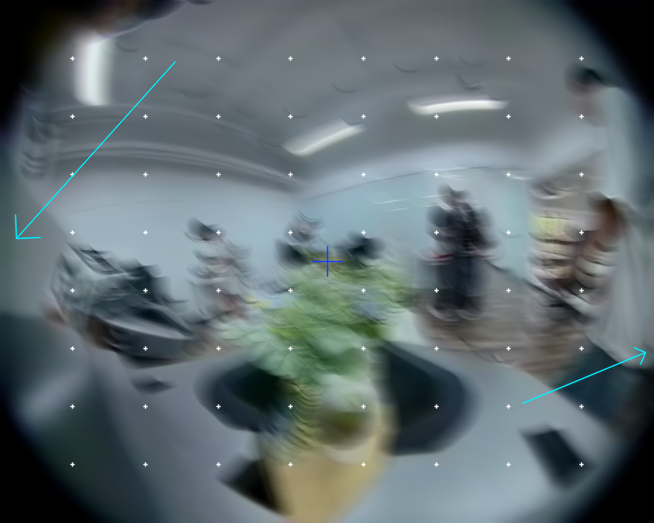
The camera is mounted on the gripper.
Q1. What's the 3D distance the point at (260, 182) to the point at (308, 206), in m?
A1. 1.47 m

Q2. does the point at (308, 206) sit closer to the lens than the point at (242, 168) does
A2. no

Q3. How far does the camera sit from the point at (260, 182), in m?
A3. 3.48 m

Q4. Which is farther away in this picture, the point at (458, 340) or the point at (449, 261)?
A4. the point at (449, 261)

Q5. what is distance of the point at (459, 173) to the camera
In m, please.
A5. 2.36 m

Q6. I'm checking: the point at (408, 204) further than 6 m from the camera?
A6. no

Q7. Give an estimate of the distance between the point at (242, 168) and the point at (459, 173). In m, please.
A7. 4.51 m

